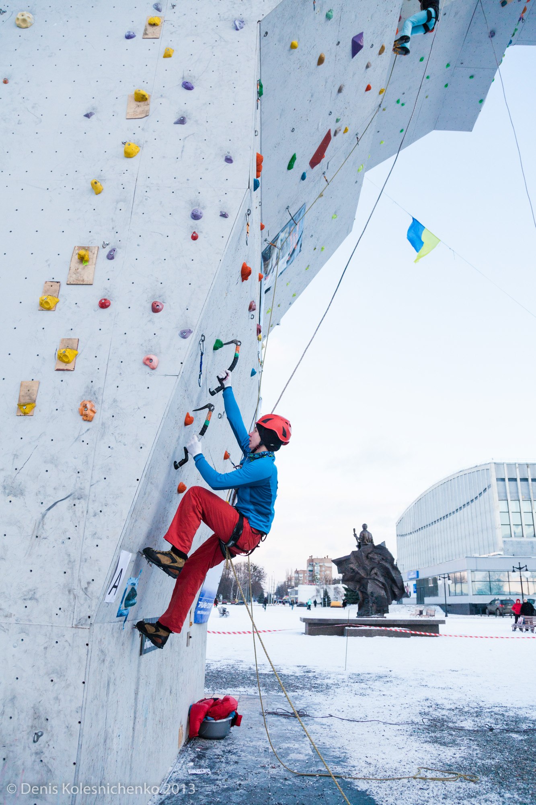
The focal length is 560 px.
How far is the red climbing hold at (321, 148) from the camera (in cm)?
366.0
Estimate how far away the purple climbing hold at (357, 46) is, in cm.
329.7
